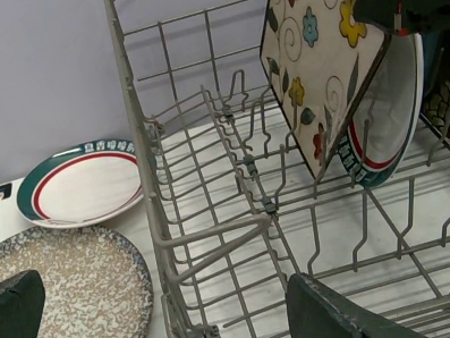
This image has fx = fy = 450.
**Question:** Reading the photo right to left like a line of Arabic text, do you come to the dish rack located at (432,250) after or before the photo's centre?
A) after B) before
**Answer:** B) before

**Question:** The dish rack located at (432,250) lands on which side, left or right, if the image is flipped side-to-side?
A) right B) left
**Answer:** B) left

